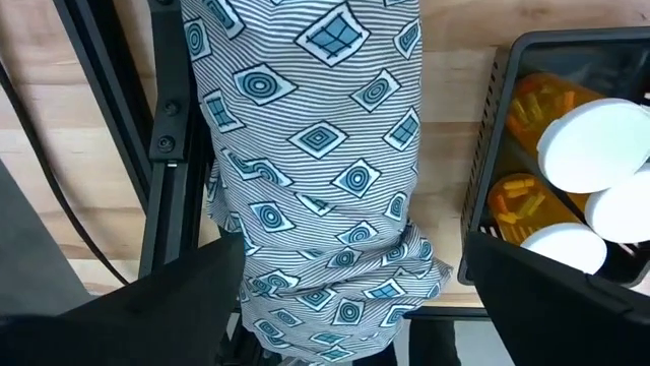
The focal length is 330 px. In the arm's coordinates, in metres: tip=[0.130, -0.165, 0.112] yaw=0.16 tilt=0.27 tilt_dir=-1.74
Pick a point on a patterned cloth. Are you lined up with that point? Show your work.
Patterned cloth: at (325, 153)
Where the gripper would land: (359, 182)
Offset right in the picture ≈ -0.014 m
Offset up in the picture ≈ 0.015 m
Picture right, in the arm's axes = (cos(yaw), sin(yaw)) = (cos(0.16), sin(0.16)) = (0.987, 0.159)
Picture up, in the arm's axes = (-sin(yaw), cos(yaw)) = (-0.159, 0.987)
Move = offset right × picture right + offset up × picture up = -0.014 × (0.987, 0.159) + 0.015 × (-0.159, 0.987) = (-0.016, 0.013) m
New position = tip + move = (0.130, -0.165) + (-0.016, 0.013) = (0.114, -0.152) m
Distance to move = √((-0.016)² + 0.013²) = 0.021 m
Lined up (within 0.02 m)? 0.021 ≥ 0.02, so no
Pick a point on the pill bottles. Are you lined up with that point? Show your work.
Pill bottles: at (588, 153)
Where the gripper would land: (359, 182)
Offset right in the picture ≈ 0.099 m
Offset up in the picture ≈ 0.008 m
Picture right, in the arm's axes = (cos(yaw), sin(yaw)) = (cos(0.16), sin(0.16)) = (0.987, 0.159)
Picture up, in the arm's axes = (-sin(yaw), cos(yaw)) = (-0.159, 0.987)
Move = offset right × picture right + offset up × picture up = 0.099 × (0.987, 0.159) + 0.008 × (-0.159, 0.987) = (0.096, 0.024) m
New position = tip + move = (0.130, -0.165) + (0.096, 0.024) = (0.226, -0.141) m
Distance to move = √(0.096² + 0.024²) = 0.099 m
Lined up (within 0.02 m)? 0.099 ≥ 0.02, so no
